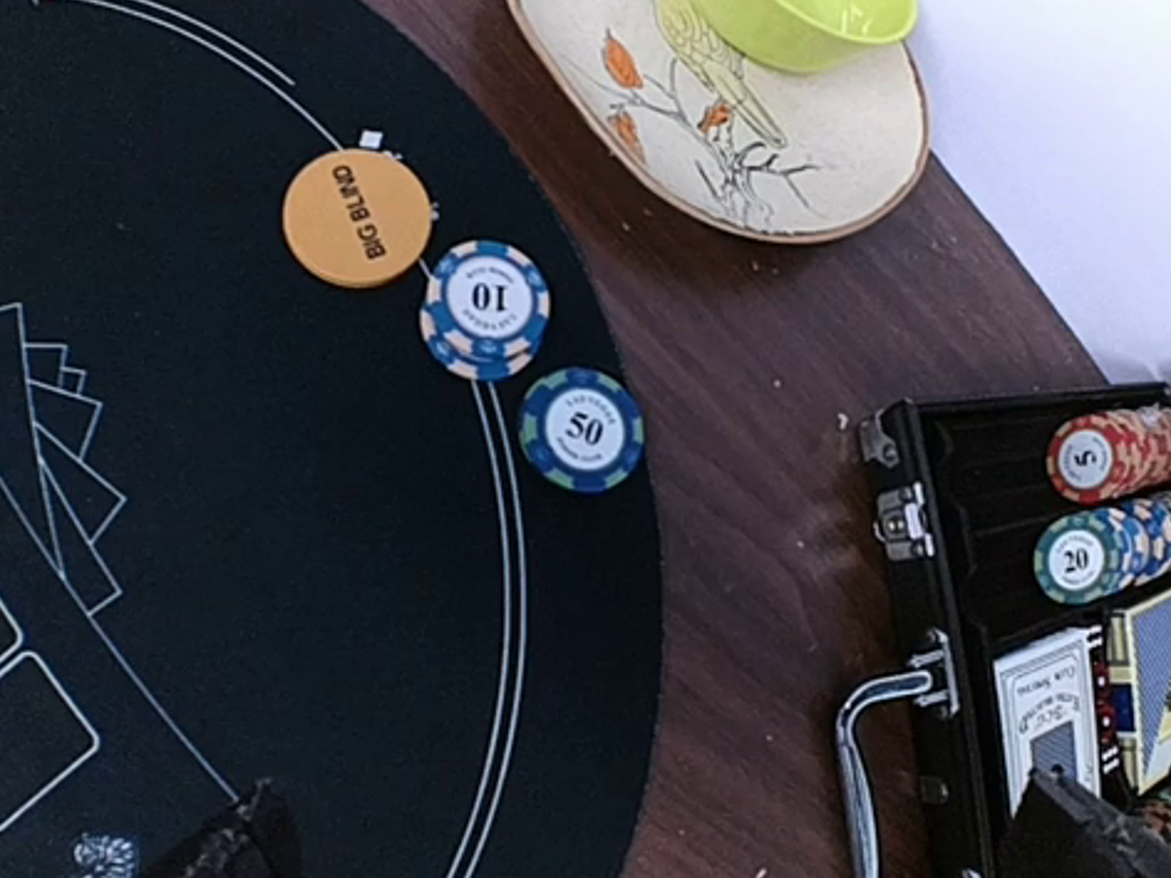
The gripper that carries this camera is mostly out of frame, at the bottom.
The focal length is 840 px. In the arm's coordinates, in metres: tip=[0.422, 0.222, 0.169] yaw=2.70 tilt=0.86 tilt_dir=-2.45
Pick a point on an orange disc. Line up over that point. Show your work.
Orange disc: pixel (358, 214)
Spot straight below the gripper: (428, 751)
Offset right in the picture ≈ -0.034 m
Offset up in the picture ≈ 0.162 m
Picture right, in the arm's axes = (cos(yaw), sin(yaw)) = (cos(2.70), sin(2.70)) = (-0.904, 0.427)
Picture up, in the arm's axes = (-sin(yaw), cos(yaw)) = (-0.427, -0.904)
Move = offset right · picture right + offset up · picture up = -0.034 · (-0.904, 0.427) + 0.162 · (-0.427, -0.904) = (-0.038, -0.161) m
Goal = tip + move = (0.422, 0.222) + (-0.038, -0.161) = (0.384, 0.061) m
Length of the move = √((-0.038)² + (-0.161)²) = 0.165 m
Already lined up (within 0.02 m)? 0.165 ≥ 0.02, so no
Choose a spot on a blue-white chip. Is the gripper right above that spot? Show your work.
Blue-white chip: pixel (579, 427)
Spot straight below the gripper: (428, 751)
Offset right in the picture ≈ 0.042 m
Offset up in the picture ≈ 0.101 m
Picture right, in the arm's axes = (cos(yaw), sin(yaw)) = (cos(2.70), sin(2.70)) = (-0.904, 0.427)
Picture up, in the arm's axes = (-sin(yaw), cos(yaw)) = (-0.427, -0.904)
Move = offset right · picture right + offset up · picture up = 0.042 · (-0.904, 0.427) + 0.101 · (-0.427, -0.904) = (-0.081, -0.073) m
Goal = tip + move = (0.422, 0.222) + (-0.081, -0.073) = (0.341, 0.149) m
Length of the move = √((-0.081)² + (-0.073)²) = 0.109 m
Lined up (within 0.02 m)? 0.109 ≥ 0.02, so no
